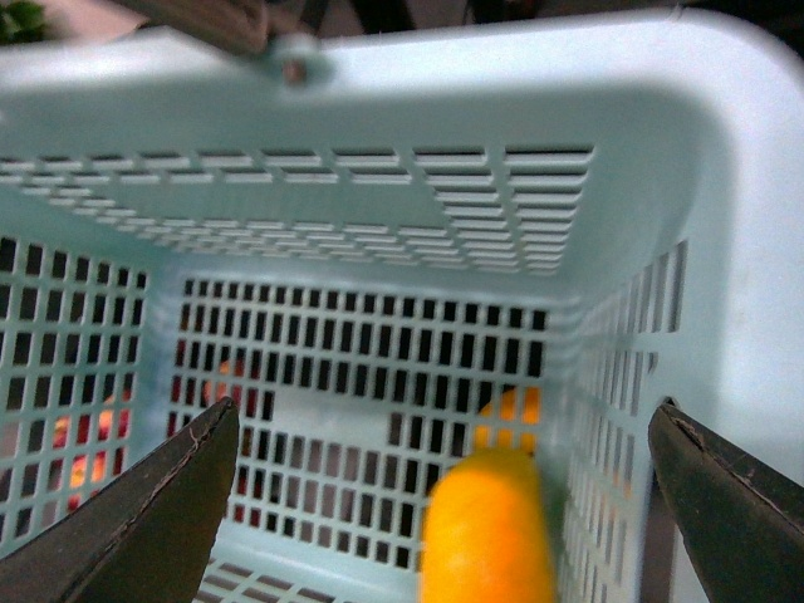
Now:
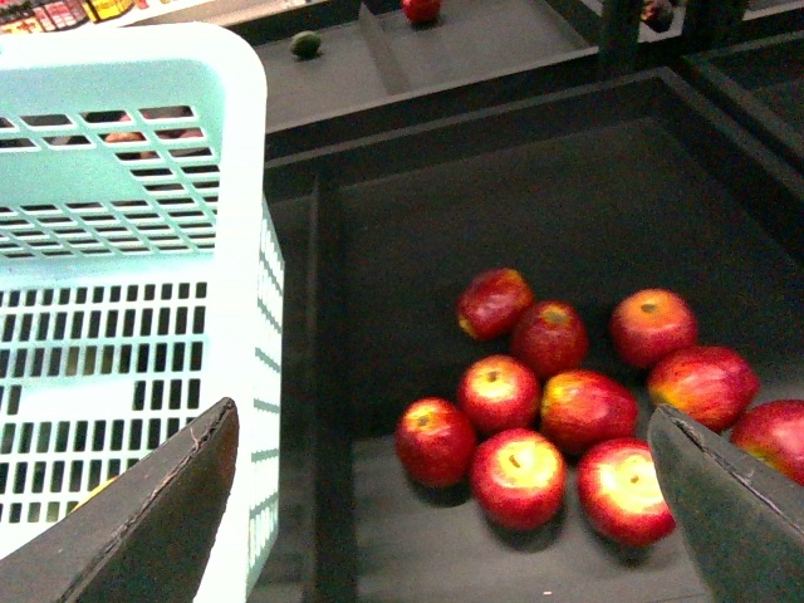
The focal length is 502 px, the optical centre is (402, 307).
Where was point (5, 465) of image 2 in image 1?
[262, 471]
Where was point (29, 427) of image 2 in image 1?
[282, 438]
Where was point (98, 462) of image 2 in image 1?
[351, 493]
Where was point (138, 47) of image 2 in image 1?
[547, 60]
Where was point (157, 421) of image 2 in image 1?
[413, 459]
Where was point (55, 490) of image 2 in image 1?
[307, 509]
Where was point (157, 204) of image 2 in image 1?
[455, 231]
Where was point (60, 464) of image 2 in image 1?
[313, 483]
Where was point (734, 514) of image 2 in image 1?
on the gripper
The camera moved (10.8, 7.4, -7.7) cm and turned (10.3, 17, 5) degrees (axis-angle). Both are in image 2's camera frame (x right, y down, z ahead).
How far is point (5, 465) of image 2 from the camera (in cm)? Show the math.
Same point in image 1: (262, 471)
Lens distortion: small
With the camera's turn undone = (262, 471) rotated by (-10.3, -17, -5) degrees = (82, 635)
Shift in y = 635 - 465 = 170 px
Pixels from centre = 635 - 307 = 328 px
Depth = (focal length * move down - pixels from centre * move ahead) / shift = (502 * 7.4 - 328 * (-7.7)) / 170 = (3714.8 - (-2525.6)) / 170 = 6240.4 / 170 = 36.7 cm
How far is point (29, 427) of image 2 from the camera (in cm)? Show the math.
Same point in image 1: (282, 438)
Lens distortion: small
With the camera's turn undone = (282, 438) rotated by (-10.3, -17, -5) degrees = (110, 586)
Shift in y = 586 - 427 = 159 px
Pixels from centre = 586 - 307 = 279 px
Depth = (focal length * move down - pixels from centre * move ahead) / shift = (502 * 7.4 - 279 * (-7.7)) / 159 = (3714.8 - (-2148.3)) / 159 = 5863.1 / 159 = 36.9 cm
